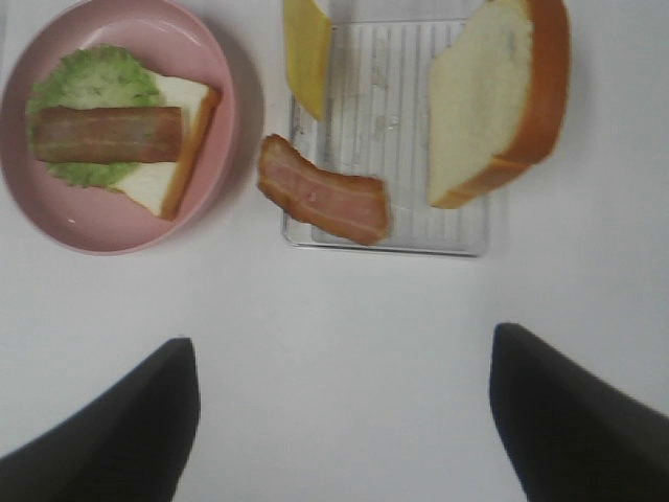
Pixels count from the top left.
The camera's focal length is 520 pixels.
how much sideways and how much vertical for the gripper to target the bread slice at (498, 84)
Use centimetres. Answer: 8.9 centimetres right and 4.7 centimetres up
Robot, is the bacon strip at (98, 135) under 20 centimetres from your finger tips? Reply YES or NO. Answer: NO
